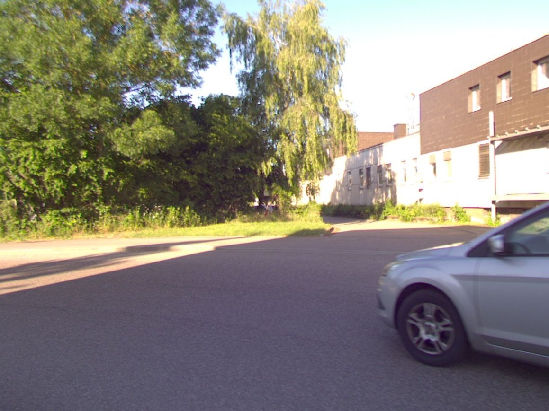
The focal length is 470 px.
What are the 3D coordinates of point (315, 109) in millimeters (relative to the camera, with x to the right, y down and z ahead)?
(2168, -4865, 24619)

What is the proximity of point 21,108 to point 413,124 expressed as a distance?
3074cm

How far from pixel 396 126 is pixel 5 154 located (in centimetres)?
3134

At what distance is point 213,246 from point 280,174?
559 inches

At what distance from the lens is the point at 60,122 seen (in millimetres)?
16238

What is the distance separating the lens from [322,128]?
2347 cm

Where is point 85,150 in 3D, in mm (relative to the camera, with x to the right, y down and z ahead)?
(-7480, -2169, 19693)

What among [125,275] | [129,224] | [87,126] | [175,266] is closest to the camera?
[125,275]

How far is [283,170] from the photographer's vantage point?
1073 inches

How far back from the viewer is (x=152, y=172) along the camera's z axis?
2194cm

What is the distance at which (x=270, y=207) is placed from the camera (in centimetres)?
2524

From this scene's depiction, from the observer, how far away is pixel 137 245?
47.4 feet

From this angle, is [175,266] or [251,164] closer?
[175,266]

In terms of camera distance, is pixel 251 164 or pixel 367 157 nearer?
pixel 251 164

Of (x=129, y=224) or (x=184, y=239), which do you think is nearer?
(x=184, y=239)

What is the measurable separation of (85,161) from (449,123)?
712 inches

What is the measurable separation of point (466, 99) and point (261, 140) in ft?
35.4

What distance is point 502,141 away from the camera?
2020cm

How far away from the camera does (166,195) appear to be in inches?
896

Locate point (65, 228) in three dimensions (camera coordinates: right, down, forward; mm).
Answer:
(-7947, 853, 18944)

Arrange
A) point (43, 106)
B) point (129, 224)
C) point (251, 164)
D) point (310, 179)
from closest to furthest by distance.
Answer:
1. point (43, 106)
2. point (129, 224)
3. point (251, 164)
4. point (310, 179)

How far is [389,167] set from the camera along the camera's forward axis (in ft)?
109

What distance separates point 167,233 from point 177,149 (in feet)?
11.5
